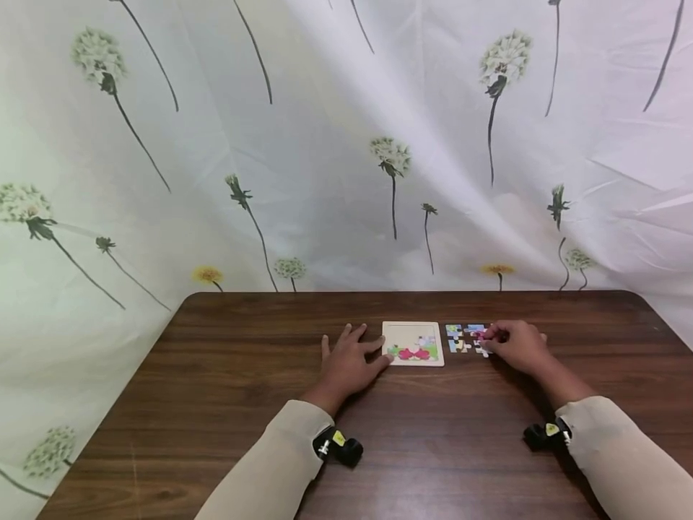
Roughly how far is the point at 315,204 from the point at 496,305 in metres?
0.442

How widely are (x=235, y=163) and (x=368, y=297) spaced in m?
0.408

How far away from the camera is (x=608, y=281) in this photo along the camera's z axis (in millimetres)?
705

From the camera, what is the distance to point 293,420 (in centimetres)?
46.1

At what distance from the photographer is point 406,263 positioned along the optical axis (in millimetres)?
730

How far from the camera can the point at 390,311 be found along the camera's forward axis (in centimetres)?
72.2

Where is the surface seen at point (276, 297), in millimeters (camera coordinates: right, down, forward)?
(-161, 97, 809)

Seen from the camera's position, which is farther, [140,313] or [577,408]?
[140,313]

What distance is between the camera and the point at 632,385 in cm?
54.2

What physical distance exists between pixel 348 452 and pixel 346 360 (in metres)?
0.139

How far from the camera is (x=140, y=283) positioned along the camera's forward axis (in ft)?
2.181

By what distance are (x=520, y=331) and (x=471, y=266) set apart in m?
0.193

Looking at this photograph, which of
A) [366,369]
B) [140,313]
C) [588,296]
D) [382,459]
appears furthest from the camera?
[588,296]

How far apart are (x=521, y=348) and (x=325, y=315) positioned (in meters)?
0.373

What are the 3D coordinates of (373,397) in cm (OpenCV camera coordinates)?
(4.4, 24.8, 56.0)

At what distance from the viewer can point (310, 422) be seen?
45.7cm

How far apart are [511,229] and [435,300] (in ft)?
0.748

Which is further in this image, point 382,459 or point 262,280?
point 262,280

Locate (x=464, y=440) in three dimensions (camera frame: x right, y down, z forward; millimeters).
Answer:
(172, 291, 496)

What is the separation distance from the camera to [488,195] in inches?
23.47

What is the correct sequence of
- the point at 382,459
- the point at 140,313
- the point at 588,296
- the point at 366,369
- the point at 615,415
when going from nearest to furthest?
1. the point at 615,415
2. the point at 382,459
3. the point at 366,369
4. the point at 140,313
5. the point at 588,296

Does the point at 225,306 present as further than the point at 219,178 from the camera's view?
Yes

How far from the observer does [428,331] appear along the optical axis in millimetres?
660
